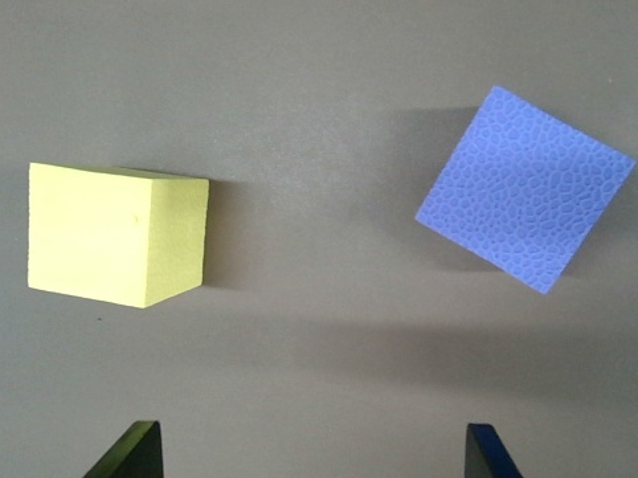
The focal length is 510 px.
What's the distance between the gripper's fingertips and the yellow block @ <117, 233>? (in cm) 13.6 centimeters from the fingertips.
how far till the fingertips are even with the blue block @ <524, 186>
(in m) 0.038 meters along the approach axis.
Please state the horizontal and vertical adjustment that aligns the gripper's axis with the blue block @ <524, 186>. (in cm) Go 7.8 centimeters right and 8.7 centimeters up.
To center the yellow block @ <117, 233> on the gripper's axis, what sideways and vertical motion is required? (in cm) Go 9.3 centimeters left and 6.7 centimeters up.
